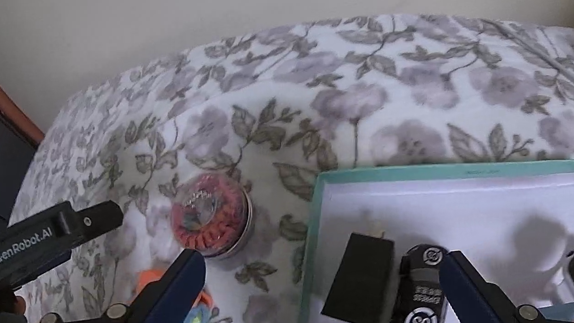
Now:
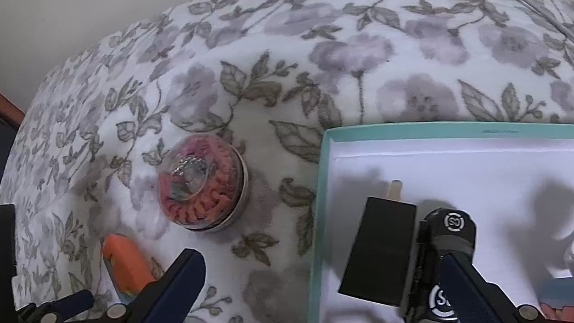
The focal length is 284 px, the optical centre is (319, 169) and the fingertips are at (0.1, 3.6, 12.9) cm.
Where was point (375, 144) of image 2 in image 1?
[365, 186]
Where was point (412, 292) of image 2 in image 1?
[392, 318]
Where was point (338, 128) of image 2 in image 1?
[332, 171]
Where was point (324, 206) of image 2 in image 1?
[316, 240]
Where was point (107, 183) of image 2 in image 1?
[125, 209]
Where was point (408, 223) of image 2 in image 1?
[386, 257]
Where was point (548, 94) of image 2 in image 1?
[537, 131]
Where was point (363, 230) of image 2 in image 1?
[345, 262]
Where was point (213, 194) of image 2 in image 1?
[220, 225]
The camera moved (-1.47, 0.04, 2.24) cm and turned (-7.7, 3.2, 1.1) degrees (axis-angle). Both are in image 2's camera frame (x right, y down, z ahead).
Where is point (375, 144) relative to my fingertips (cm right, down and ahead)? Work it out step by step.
Match in image 1: (365, 186)
Lens distortion: small
Without the rotation = (365, 186) rotated by (7.7, -3.2, -1.1) degrees = (349, 147)
Parallax in x = 349 - 375 = -26 px
Pixels from centre = 349 - 319 = 30 px
Depth = (focal length × move right - pixels from centre × move ahead) / parallax = (284 × (-1.47) - 30 × 2.24) / (-26) = (-417.48 - 67.2) / (-26) = -484.68 / (-26) = 18.6 cm
Right of the camera = (x - centre x) × depth / focal length = (375 - 319) × 18.6 / 284 = 3.7 cm
Down from the camera = (y - centre y) × depth / focal length = (144 - 169) × 18.6 / 284 = -1.6 cm
From the fingertips = (right, down, depth) - fingertips = (3.7, -1.6, 18.6) - (0.1, 3.6, 12.9) = (3.6, -5.2, 5.7) cm
If I closed now, would that point be between the fingertips? no
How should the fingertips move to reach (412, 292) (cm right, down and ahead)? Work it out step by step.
Match in image 1: (392, 318)
Lens distortion: noticeable, but triangulation still works here
Without the rotation = (392, 318) rotated by (7.7, -3.2, -1.1) degrees = (374, 270)
Parallax in x = 374 - 412 = -38 px
Pixels from centre = 374 - 319 = 55 px
Depth = (focal length × move right - pixels from centre × move ahead) / parallax = (284 × (-1.47) - 55 × 2.24) / (-38) = (-417.48 - 123.2) / (-38) = -540.68 / (-38) = 14.2 cm
Right of the camera ≈ 5.2 cm
Down from the camera ≈ 6.9 cm
From the fingertips = (right, down, depth) - fingertips = (5.2, 6.9, 14.2) - (0.1, 3.6, 12.9) = (5.1, 3.3, 1.3) cm
If I closed now, would that point be between the fingertips? no
